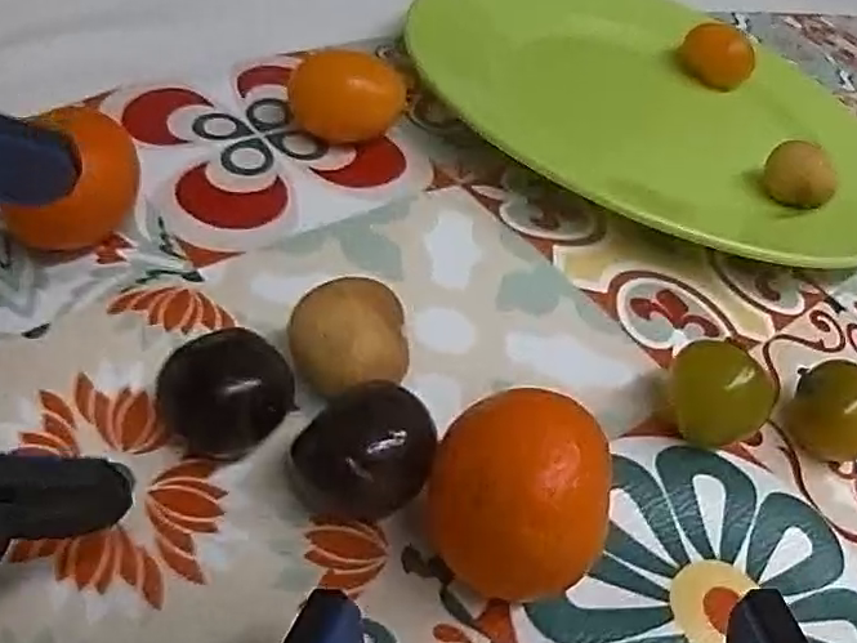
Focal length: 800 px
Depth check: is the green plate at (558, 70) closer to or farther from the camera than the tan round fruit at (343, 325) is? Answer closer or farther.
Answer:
Farther
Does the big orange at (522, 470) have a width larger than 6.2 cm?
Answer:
No
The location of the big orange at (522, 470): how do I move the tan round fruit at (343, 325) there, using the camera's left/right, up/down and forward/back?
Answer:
3.8 cm right, 2.8 cm down, 2.4 cm back
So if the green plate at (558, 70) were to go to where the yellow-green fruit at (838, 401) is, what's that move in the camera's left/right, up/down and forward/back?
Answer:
7.2 cm right, 13.8 cm down, 11.5 cm back
